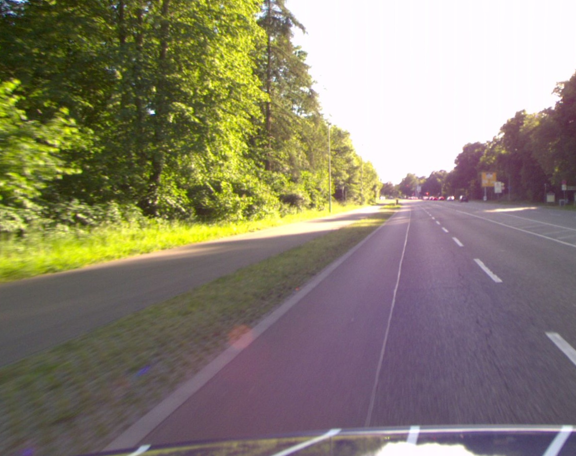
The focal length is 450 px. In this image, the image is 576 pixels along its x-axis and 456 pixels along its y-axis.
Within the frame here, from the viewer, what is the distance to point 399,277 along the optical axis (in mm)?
9208

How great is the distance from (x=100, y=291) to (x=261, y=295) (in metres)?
3.24

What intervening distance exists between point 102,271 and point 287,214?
825 inches

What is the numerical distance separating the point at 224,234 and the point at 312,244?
17.1 ft

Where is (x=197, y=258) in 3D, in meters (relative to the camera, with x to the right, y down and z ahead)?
(-2.33, 0.84, 14.27)

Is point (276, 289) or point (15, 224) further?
point (15, 224)

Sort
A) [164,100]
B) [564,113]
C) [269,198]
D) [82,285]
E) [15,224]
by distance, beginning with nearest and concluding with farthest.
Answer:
1. [82,285]
2. [15,224]
3. [164,100]
4. [269,198]
5. [564,113]

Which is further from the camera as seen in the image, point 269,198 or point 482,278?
point 269,198

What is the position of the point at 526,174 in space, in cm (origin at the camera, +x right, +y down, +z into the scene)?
(3880, -862, 6629)

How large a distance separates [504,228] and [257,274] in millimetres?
14783

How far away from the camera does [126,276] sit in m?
11.5

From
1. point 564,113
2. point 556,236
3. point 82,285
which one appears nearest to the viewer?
point 82,285

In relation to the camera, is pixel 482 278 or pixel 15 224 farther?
pixel 15 224

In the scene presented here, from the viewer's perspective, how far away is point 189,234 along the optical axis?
19302 millimetres

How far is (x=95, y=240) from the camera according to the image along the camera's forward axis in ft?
49.8

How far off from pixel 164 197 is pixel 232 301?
13.0m

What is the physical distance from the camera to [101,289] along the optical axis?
10.0m

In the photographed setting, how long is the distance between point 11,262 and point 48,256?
109cm

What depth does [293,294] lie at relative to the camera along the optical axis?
8398mm

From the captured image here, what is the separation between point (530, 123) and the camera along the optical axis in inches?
2361

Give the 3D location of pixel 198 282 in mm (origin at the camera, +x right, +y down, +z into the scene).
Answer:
(-1657, 1090, 10219)

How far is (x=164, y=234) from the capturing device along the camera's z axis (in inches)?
713

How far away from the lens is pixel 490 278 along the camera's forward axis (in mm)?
8321
